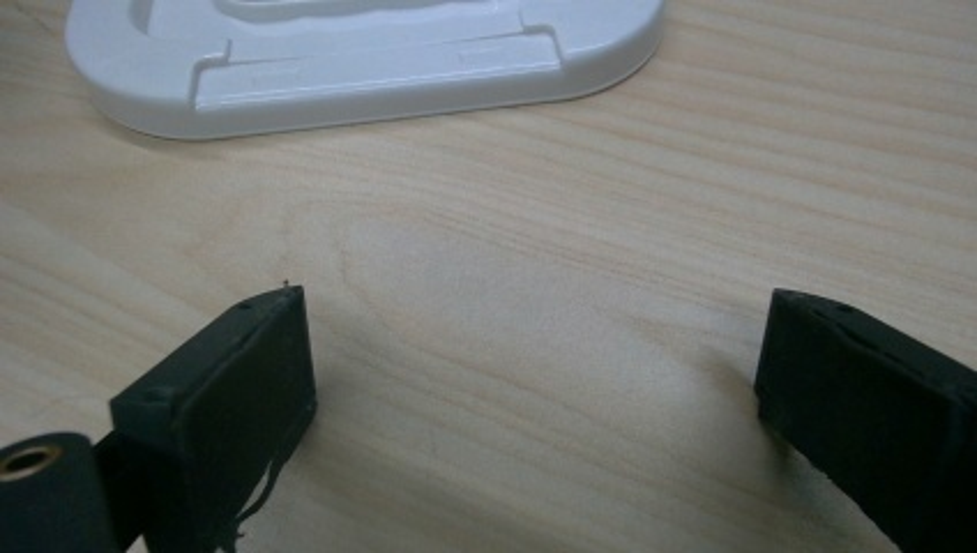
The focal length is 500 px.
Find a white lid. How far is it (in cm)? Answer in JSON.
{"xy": [201, 67], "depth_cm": 12.8}
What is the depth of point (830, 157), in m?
0.13
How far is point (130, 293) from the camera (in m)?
0.11
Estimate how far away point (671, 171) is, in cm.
12.5
